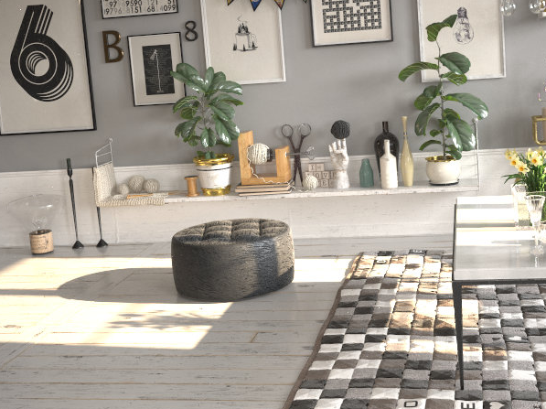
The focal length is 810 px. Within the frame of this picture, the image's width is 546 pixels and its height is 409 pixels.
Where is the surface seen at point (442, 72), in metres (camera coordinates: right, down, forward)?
(1.18, -0.92, 5.55)

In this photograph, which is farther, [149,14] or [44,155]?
[44,155]

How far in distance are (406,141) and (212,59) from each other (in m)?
1.55

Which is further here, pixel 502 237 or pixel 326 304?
pixel 326 304

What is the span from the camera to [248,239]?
4.61m

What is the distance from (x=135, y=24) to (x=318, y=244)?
213 centimetres

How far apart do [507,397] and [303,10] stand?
344 cm

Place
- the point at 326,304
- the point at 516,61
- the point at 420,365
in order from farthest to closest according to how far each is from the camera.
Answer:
the point at 516,61
the point at 326,304
the point at 420,365

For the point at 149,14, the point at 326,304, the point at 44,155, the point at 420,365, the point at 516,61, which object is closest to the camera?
the point at 420,365

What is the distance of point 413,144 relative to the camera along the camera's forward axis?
5.72 m

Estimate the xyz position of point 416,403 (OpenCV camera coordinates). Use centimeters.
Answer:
(54, 75, 310)

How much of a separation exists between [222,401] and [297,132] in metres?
2.89

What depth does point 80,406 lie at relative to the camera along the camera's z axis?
343cm

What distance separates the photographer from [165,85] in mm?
6031

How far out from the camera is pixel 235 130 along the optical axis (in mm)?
5681

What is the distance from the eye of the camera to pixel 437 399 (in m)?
3.11

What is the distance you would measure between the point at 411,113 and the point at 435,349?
2.45 meters

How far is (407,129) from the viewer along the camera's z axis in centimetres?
571

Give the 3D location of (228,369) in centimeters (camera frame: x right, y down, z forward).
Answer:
(-20, 73, 368)

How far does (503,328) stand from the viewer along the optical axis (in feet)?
12.4

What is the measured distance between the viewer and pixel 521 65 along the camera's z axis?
544cm

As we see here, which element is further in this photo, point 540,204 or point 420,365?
point 420,365

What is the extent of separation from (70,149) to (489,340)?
3830mm
